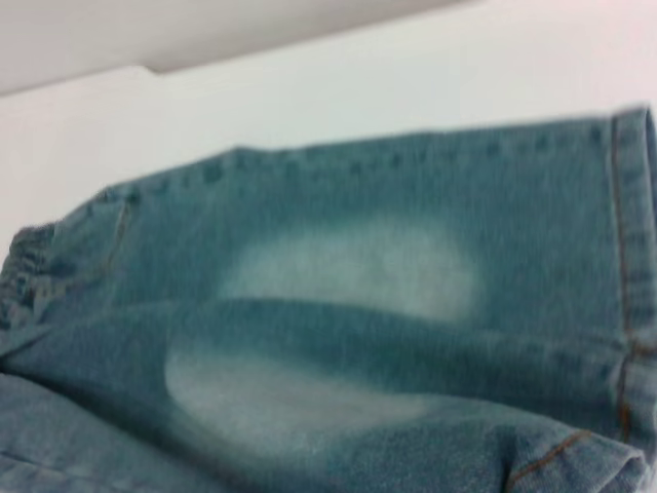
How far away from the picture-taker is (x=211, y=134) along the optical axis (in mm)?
512

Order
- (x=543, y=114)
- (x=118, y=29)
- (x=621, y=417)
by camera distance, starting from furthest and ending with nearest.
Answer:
(x=118, y=29)
(x=543, y=114)
(x=621, y=417)

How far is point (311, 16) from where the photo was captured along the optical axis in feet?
1.665

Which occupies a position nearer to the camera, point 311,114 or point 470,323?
point 470,323

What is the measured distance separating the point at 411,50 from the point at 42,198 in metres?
0.359

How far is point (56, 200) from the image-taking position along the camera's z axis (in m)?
0.563

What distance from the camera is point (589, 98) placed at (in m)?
0.364

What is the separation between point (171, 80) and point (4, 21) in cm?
15.4

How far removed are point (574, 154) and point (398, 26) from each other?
0.188 meters

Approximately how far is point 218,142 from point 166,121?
2.96 inches

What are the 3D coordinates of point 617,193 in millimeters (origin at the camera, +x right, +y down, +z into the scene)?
(148, -29, 330)

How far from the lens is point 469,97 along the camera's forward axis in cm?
40.5

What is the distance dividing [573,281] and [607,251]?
23mm

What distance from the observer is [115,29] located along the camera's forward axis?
1.814ft

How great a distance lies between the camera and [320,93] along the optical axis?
1.555ft

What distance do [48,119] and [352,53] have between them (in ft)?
1.132

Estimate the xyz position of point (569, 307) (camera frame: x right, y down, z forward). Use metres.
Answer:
(0.116, 0.030, 0.312)

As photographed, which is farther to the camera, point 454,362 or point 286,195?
point 286,195

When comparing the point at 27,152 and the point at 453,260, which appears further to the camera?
the point at 27,152

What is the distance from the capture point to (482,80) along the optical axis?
0.407 metres

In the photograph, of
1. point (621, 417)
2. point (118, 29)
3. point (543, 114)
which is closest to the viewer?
point (621, 417)

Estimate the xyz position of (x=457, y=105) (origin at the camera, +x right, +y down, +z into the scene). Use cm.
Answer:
(7.9, -9.3, 40.7)

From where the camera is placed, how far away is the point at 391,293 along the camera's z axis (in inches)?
14.12
